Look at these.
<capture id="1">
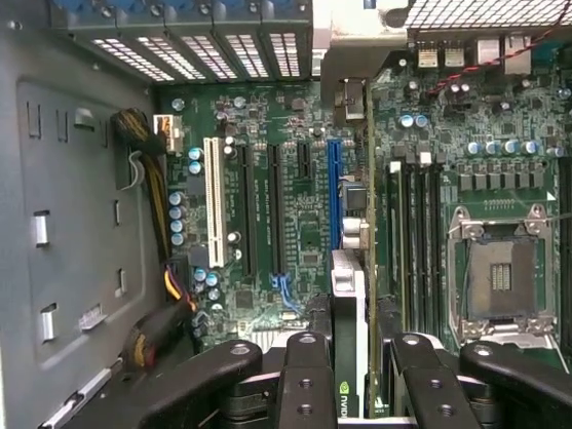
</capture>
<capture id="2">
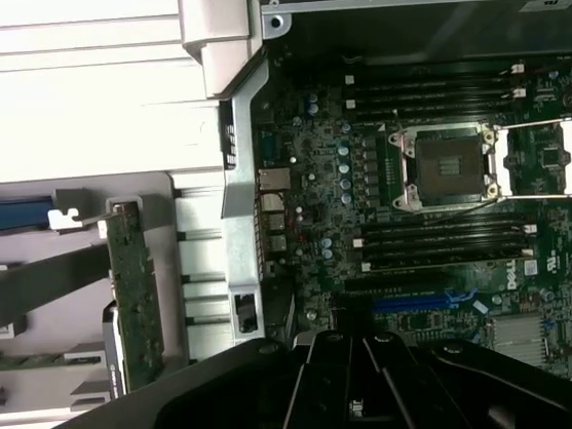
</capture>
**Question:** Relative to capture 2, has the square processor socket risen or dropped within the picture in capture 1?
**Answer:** Dropped

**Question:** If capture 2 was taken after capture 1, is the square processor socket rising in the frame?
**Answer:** Yes

